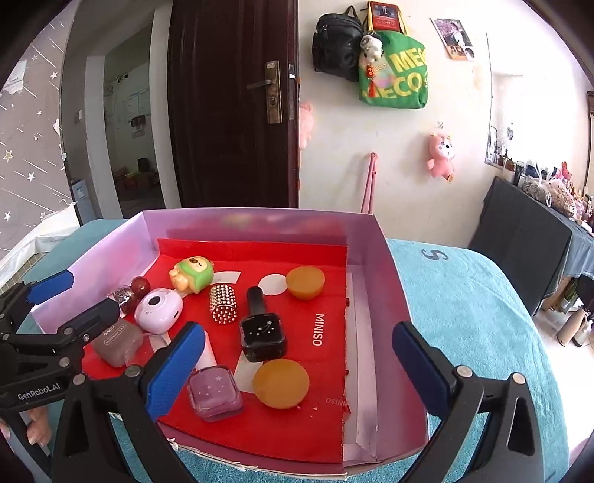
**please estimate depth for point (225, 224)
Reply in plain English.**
Point (225, 224) lies at roughly 252 mm from the camera.

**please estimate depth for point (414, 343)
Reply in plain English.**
Point (414, 343) lies at roughly 82 mm from the camera.

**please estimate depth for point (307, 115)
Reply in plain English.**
Point (307, 115) lies at roughly 913 mm from the camera.

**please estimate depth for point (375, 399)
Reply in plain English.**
Point (375, 399) lies at roughly 131 mm from the camera.

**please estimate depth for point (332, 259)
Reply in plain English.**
Point (332, 259) lies at roughly 245 mm from the camera.

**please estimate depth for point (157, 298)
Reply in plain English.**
Point (157, 298) lies at roughly 183 mm from the camera.

